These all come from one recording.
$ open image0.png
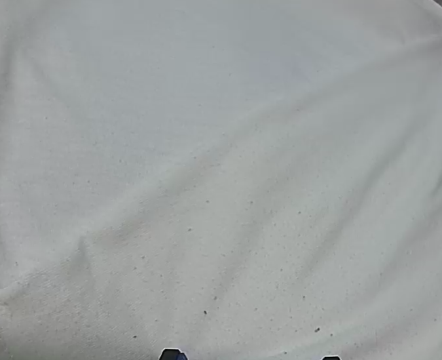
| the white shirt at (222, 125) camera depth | 15.6 cm |
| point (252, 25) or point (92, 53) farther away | Point (252, 25) |
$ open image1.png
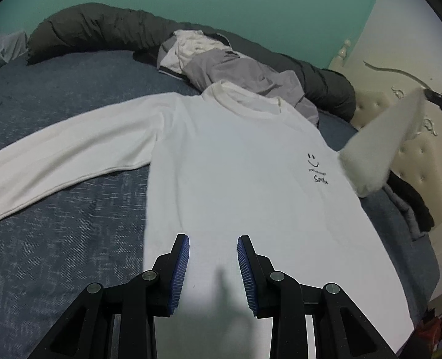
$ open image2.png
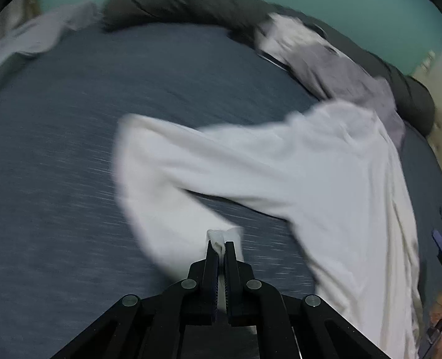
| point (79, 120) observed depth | 23.6 cm |
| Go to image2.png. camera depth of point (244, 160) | 24.2 cm |
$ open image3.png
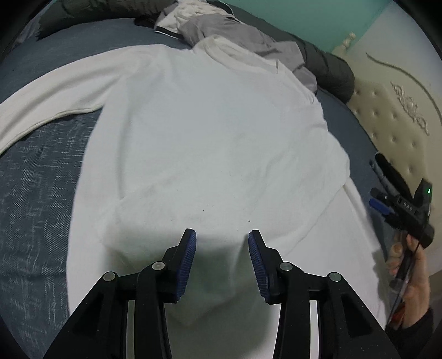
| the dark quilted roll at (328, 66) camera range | 59.8 cm |
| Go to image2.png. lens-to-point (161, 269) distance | 16.7 cm |
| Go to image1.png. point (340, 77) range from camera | 83.9 cm |
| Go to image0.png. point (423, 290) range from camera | 14.8 cm |
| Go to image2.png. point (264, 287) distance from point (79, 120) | 33.0 cm |
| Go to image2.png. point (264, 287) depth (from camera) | 7.4 cm |
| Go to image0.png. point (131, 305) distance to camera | 10.5 cm |
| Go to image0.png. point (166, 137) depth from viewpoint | 14.2 cm |
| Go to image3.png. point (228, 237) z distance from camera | 13.0 cm |
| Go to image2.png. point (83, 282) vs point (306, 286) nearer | Point (83, 282) |
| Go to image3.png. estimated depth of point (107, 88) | 13.9 cm |
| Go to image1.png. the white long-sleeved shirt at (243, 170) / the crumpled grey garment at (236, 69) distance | 38.1 cm |
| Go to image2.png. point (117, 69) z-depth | 32.5 cm |
